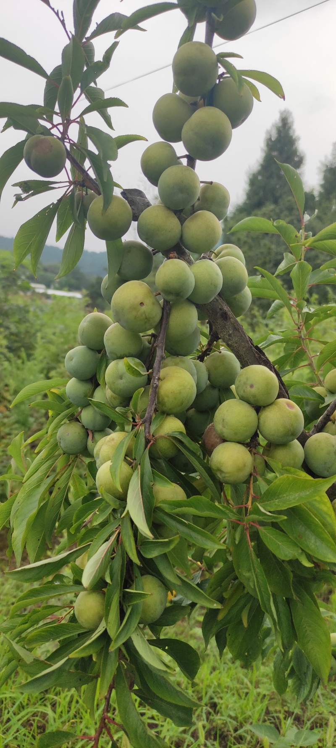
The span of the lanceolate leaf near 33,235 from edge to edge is 2.6 cm.
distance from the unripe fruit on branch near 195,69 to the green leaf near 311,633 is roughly 45.4 cm
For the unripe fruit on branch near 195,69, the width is 4.3 cm.
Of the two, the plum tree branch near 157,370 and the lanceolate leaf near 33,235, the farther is the lanceolate leaf.
